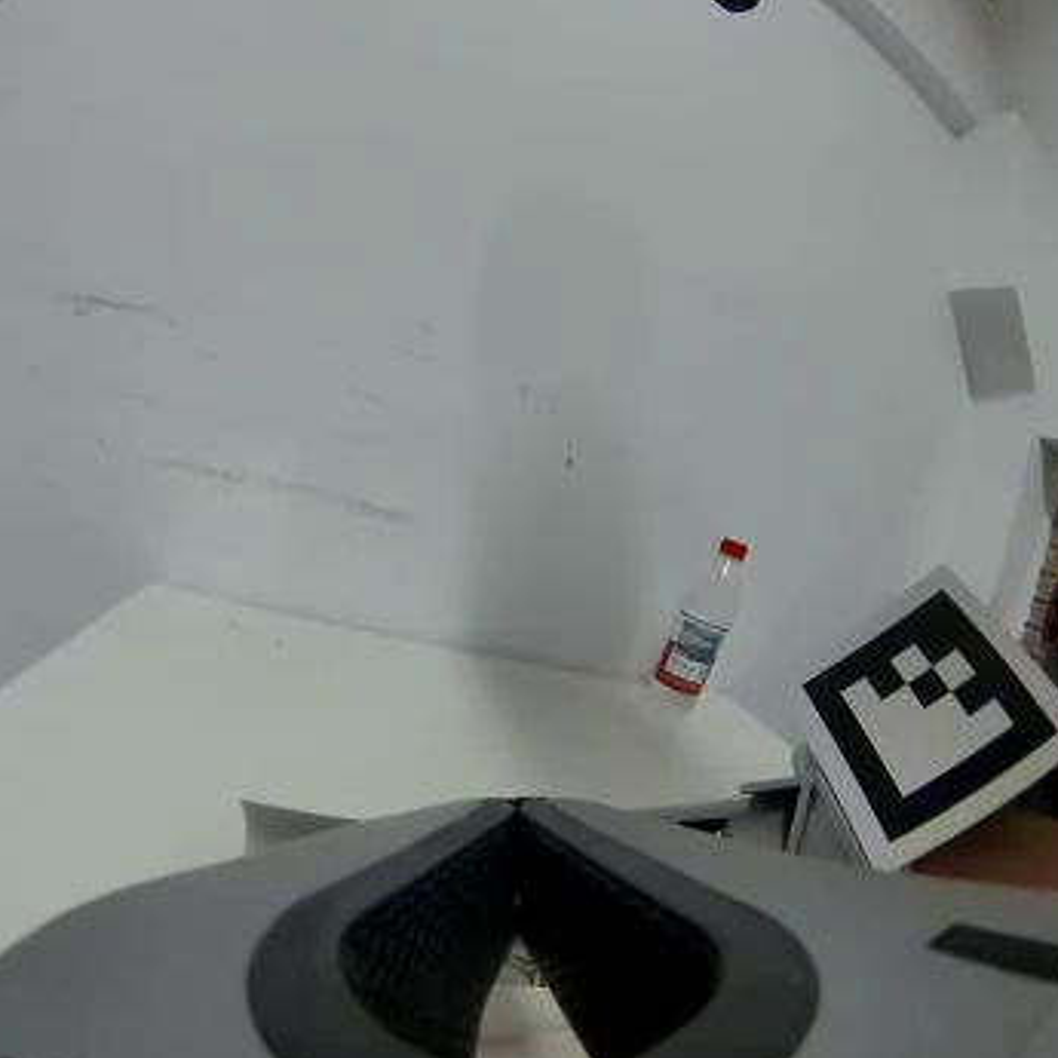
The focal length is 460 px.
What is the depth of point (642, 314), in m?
0.54
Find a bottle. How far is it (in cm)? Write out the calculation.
Location: (706, 617)
Opposite edges: (673, 692), (738, 540)
Size in the image = √((738 − 673)² + (692 − 540)²) = 165 px
Physical size ≈ 20.3 cm
Distance from the camera = focal length × physical size / size in the image = 460 × 20.3 / 165 = 56.6 cm
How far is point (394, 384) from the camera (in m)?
0.49
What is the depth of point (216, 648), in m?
0.39
